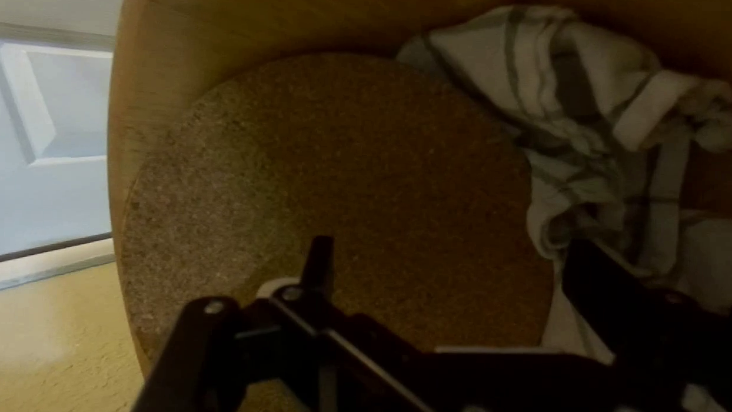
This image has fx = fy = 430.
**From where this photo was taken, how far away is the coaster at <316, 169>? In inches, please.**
Approximately 7.1 inches.

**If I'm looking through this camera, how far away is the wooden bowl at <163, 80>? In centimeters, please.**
Approximately 16.8 centimeters.

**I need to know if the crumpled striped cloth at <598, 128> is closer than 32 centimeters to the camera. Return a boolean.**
True

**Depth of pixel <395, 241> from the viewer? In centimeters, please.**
Approximately 18.7 centimeters.

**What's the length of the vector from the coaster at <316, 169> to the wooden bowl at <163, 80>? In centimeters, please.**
Approximately 6.8 centimeters.

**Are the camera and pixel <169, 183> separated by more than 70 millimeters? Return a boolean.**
True

